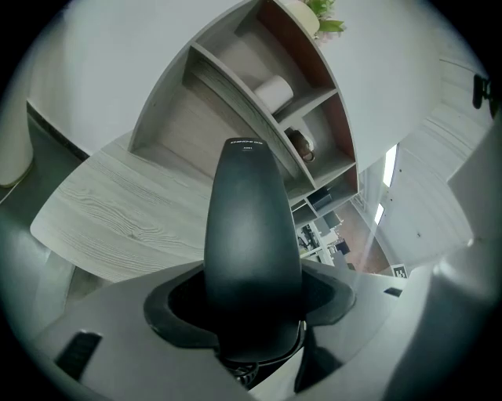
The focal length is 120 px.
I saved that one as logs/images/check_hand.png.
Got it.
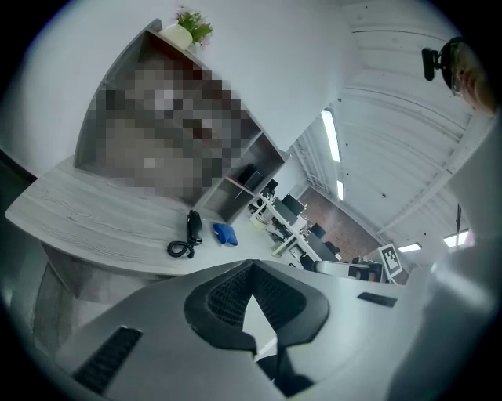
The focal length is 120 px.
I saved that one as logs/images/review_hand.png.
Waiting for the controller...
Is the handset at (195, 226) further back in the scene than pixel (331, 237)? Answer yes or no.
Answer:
no
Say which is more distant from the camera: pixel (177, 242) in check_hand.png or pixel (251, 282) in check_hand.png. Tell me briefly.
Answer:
Pixel (177, 242) in check_hand.png is further away.
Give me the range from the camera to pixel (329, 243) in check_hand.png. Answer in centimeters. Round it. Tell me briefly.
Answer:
Around 216 centimeters.
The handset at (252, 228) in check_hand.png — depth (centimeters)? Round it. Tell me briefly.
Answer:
About 8 centimeters from the camera.
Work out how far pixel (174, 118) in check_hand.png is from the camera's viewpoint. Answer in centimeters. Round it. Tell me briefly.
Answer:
Depth: 32 centimeters.
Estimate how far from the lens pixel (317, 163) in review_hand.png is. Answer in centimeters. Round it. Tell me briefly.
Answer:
The depth is 351 centimeters.
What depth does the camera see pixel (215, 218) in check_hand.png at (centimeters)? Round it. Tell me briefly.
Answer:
It's 8 centimeters away.
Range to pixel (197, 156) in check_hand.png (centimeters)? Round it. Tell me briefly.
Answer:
Its depth is about 45 centimeters.
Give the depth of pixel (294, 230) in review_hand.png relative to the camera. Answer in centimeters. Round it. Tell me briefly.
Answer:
That's 237 centimeters.
